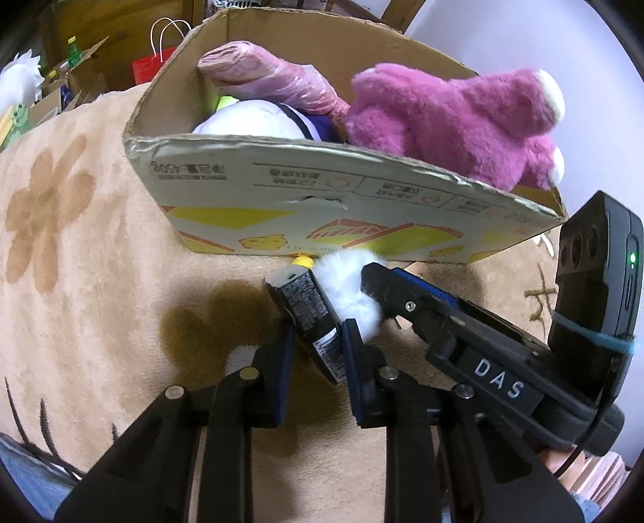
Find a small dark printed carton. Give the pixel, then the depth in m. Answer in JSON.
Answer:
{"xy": [310, 318], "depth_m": 0.115}

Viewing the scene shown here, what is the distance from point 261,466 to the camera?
0.12 metres

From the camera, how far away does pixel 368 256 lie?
155 mm

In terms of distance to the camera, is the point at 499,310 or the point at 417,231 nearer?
the point at 417,231

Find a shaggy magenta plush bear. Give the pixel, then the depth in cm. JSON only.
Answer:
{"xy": [455, 125], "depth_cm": 7.3}

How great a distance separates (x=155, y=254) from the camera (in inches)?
5.46

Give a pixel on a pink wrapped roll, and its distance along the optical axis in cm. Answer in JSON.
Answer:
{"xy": [274, 77], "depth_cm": 9.6}

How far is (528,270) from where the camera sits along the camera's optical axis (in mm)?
230

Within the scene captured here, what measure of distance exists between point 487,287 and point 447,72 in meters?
0.20

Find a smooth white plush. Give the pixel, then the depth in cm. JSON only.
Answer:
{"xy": [250, 121], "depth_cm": 9.3}

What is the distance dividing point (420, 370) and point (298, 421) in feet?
0.32

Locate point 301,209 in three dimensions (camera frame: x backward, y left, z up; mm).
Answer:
(-99, 7, 22)

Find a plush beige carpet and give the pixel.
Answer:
(93, 258)

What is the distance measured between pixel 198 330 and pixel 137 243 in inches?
2.89

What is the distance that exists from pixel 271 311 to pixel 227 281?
1.33 inches

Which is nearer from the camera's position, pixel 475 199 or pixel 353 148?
pixel 353 148

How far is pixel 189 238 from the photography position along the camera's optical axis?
12.5cm

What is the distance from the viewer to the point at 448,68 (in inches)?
5.32

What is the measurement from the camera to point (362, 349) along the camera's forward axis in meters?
0.09

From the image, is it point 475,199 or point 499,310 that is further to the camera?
point 499,310

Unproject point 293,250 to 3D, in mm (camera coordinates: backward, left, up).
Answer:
(-149, 15, 8)

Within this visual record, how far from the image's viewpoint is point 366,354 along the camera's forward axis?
3.52 inches
